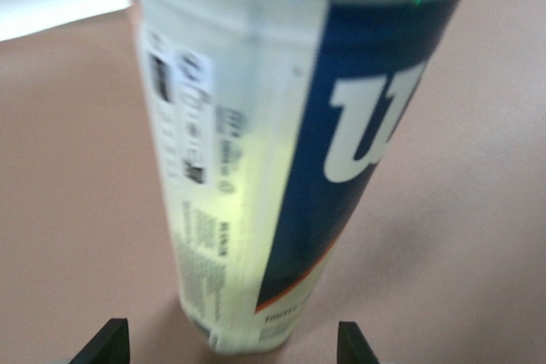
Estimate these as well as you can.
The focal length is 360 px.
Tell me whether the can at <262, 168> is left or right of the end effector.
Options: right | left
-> right
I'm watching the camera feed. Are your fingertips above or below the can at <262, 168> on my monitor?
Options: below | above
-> below
